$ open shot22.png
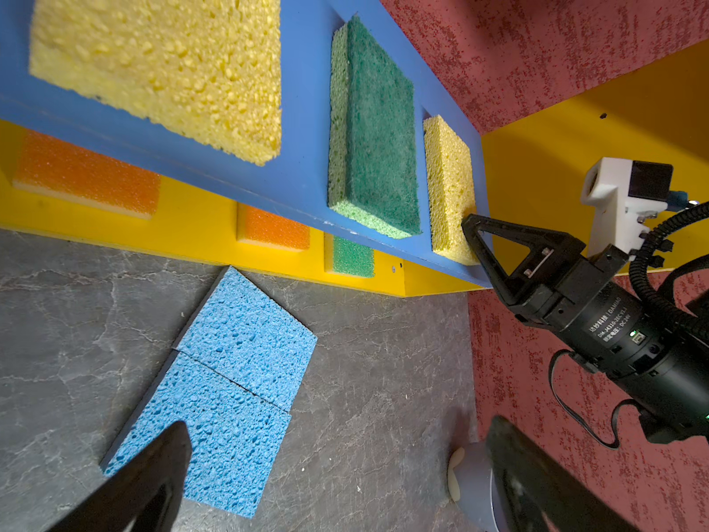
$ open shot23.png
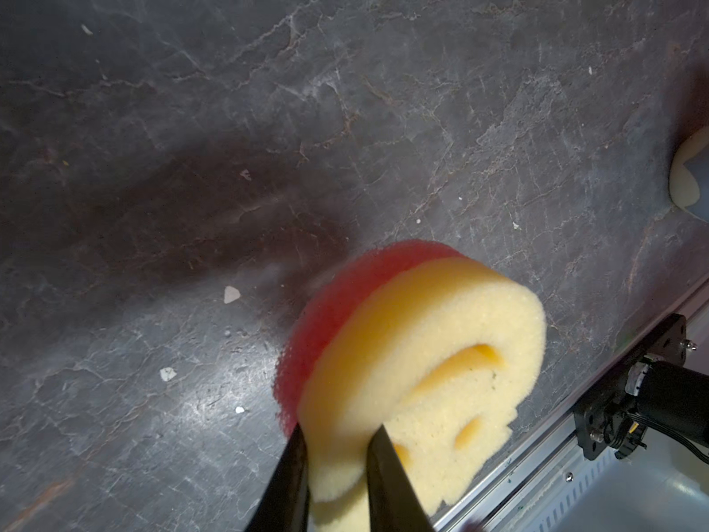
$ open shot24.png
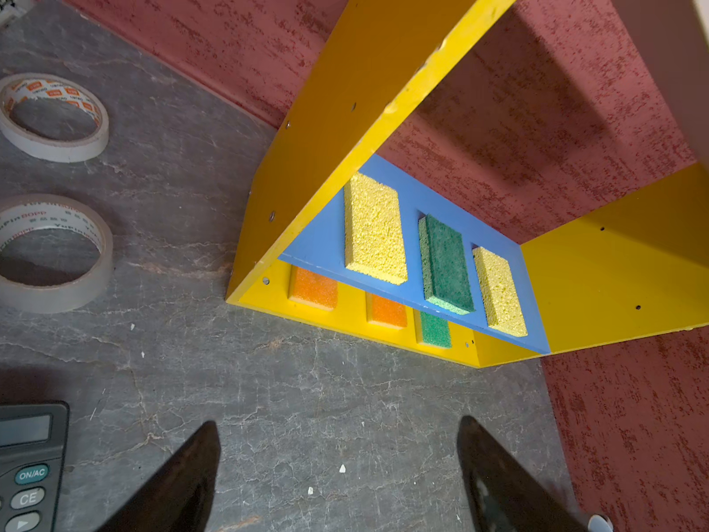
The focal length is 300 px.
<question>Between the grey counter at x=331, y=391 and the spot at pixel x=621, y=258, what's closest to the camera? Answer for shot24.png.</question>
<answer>the grey counter at x=331, y=391</answer>
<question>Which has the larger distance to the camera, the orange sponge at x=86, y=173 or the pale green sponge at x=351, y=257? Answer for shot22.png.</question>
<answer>the pale green sponge</answer>
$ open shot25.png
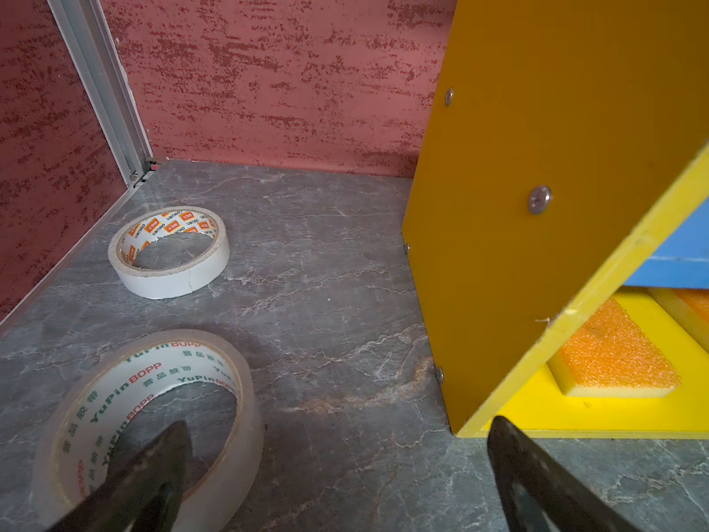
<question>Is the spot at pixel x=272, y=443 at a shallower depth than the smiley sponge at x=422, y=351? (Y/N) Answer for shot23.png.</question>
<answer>N</answer>
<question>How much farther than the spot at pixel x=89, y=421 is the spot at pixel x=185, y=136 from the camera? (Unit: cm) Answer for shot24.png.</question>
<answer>16.2 centimetres</answer>
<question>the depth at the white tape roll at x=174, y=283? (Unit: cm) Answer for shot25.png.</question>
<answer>23.2 centimetres</answer>
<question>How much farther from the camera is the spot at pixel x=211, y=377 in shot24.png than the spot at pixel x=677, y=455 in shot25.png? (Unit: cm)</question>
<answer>12.2 centimetres</answer>
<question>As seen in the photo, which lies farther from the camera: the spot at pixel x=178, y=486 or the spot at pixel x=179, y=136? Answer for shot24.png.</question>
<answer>the spot at pixel x=179, y=136</answer>
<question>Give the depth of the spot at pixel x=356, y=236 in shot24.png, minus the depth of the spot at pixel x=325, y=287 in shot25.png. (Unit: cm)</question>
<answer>4.9 centimetres</answer>
